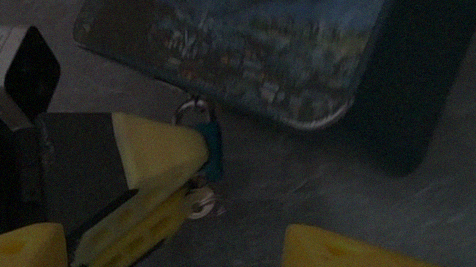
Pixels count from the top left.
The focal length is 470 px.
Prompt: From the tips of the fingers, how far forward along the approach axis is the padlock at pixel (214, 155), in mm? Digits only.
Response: 95

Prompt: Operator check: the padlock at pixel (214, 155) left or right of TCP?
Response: right

